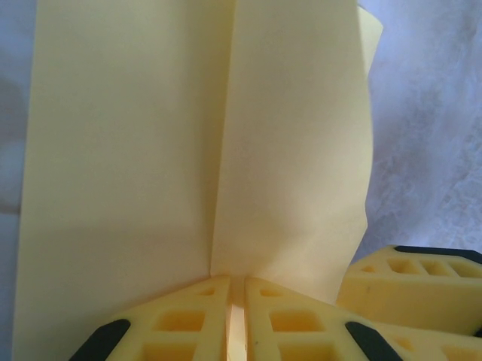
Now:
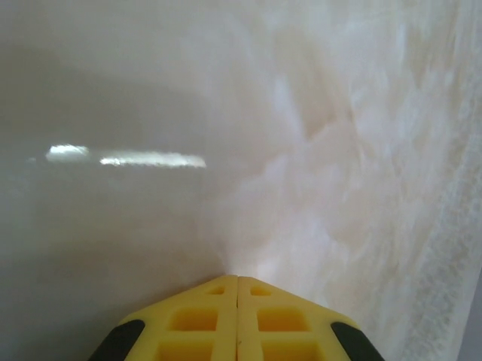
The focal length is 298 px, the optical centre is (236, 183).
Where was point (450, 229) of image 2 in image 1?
out of view
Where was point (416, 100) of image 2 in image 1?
out of view
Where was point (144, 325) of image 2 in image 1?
on the gripper
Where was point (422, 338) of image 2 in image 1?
[460, 210]
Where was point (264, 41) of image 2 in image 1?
out of view
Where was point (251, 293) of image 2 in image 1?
on the gripper
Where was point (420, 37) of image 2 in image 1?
out of view
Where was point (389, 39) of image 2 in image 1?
out of view
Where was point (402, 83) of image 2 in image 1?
out of view
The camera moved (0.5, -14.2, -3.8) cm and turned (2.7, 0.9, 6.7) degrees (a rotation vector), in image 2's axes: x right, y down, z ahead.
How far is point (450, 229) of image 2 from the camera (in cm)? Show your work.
Same point in image 1: out of view, so can't triangulate
Depth by eye ≈ 27.7 cm
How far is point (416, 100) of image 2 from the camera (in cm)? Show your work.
Same point in image 1: out of view, so can't triangulate
Depth by eye ≈ 16.0 cm
